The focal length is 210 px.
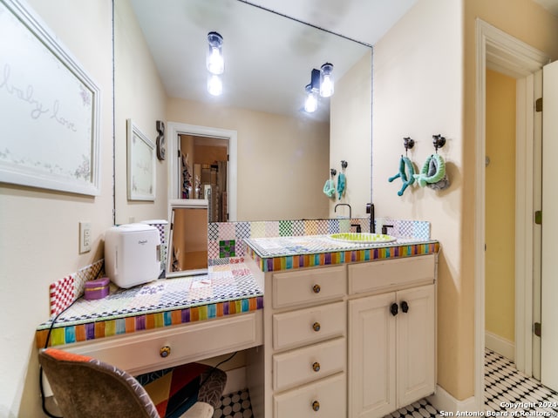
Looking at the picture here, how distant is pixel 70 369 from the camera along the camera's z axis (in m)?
0.43

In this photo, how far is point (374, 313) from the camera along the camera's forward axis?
3.54 ft

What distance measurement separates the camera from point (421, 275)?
1.20 meters

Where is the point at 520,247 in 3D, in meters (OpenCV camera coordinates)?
(1.70, 0.27, 1.51)

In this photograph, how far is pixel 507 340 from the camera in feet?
5.48

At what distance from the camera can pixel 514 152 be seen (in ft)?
5.18

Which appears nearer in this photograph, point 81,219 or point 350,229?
point 81,219

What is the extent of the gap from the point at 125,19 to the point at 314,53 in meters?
1.15

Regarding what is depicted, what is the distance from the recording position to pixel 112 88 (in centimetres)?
101

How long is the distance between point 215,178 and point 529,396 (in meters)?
2.34

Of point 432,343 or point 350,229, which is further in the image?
point 350,229

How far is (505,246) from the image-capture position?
167 centimetres

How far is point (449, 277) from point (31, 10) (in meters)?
1.97

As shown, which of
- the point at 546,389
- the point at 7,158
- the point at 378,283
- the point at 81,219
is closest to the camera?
the point at 7,158

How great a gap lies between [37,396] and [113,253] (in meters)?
0.44

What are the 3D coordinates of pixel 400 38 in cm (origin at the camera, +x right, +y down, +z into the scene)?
(84, -118, 148)

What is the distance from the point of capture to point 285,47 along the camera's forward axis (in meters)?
1.46

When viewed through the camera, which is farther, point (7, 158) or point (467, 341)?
point (467, 341)

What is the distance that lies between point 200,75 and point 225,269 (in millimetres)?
1176

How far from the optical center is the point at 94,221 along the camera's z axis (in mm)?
867

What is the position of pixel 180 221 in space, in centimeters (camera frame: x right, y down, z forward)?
(-53, 7, 116)

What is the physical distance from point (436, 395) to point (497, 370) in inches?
28.5

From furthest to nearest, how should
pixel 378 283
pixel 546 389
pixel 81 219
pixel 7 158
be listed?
pixel 546 389, pixel 378 283, pixel 81 219, pixel 7 158
